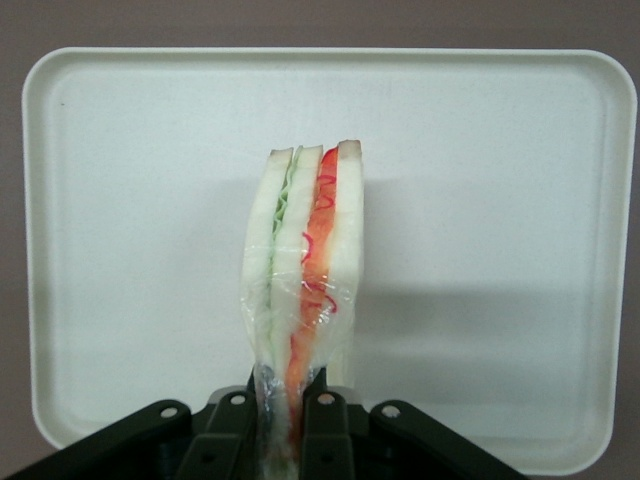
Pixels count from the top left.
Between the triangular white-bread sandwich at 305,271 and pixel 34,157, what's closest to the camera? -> triangular white-bread sandwich at 305,271
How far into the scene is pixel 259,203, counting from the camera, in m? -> 0.156
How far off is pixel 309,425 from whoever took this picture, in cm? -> 10.3
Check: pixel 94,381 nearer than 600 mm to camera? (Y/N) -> Y
